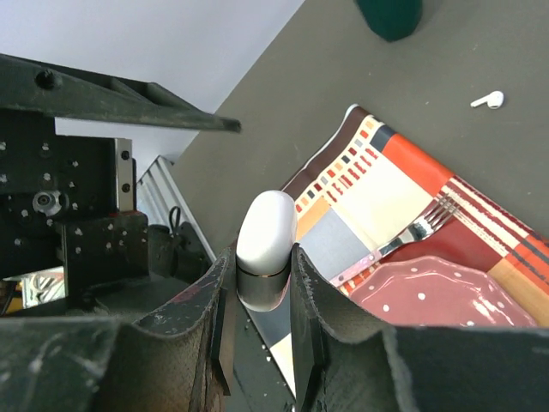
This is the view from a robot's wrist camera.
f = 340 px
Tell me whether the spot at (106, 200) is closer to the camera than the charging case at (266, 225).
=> no
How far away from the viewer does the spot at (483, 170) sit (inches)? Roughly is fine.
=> 15 in
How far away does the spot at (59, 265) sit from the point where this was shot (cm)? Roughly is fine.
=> 19 cm
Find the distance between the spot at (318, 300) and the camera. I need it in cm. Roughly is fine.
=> 9 cm
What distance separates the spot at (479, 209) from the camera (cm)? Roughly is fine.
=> 35 cm
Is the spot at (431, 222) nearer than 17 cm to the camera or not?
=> no
